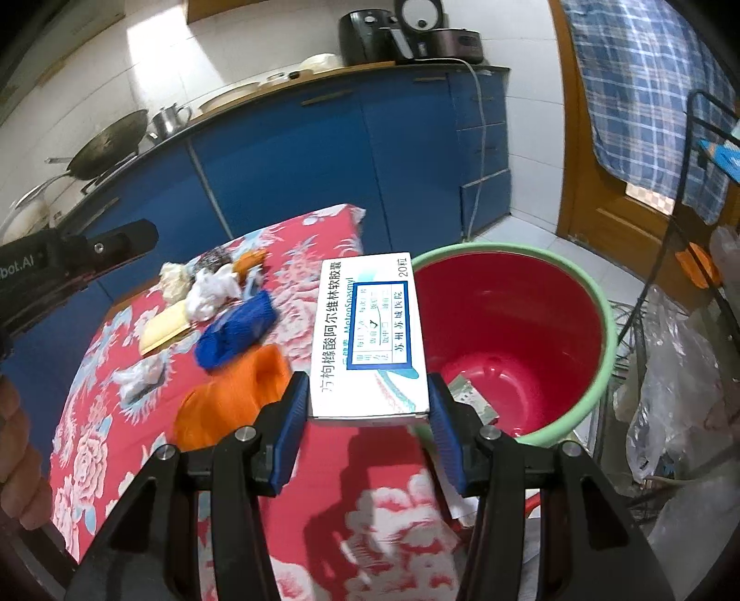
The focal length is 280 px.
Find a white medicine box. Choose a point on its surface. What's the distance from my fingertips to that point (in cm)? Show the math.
Where the fingertips would meet: pixel (370, 383), depth ≈ 12.9 cm
White medicine box: pixel (370, 333), depth ≈ 12.5 cm
Ahead = object depth − fingertip depth = 12.5 − 12.9 = -0.4 cm
Right of the fingertips ≈ 0.0 cm
Down from the fingertips ≈ -2.4 cm
Distance = √(ahead² + right² + down²) = √((-0.4)² + 0.0² + (-2.4)²) = 2.4 cm
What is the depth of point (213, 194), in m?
0.583
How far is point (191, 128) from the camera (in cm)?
45.3
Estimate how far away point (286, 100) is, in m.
0.550
